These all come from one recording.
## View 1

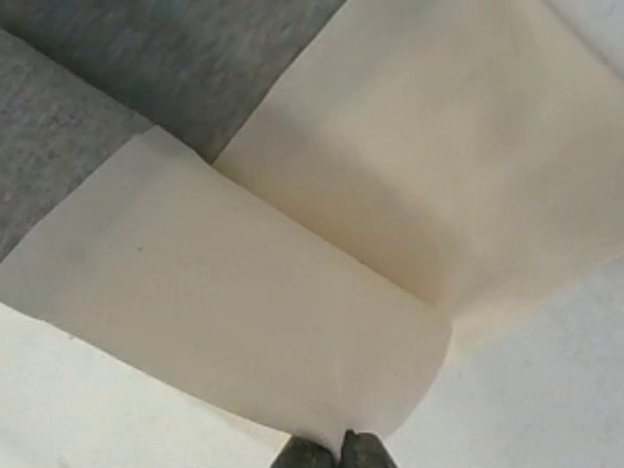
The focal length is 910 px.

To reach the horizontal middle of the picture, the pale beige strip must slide left.
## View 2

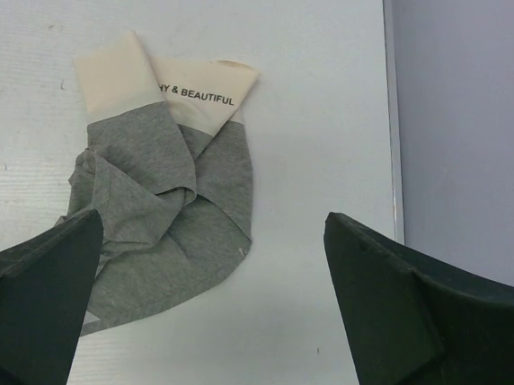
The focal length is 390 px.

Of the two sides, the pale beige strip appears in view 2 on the left.
